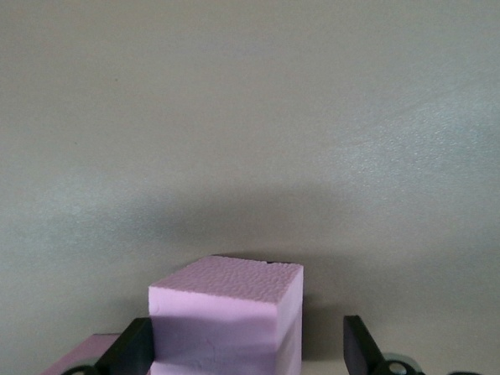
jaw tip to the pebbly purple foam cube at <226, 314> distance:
3 centimetres
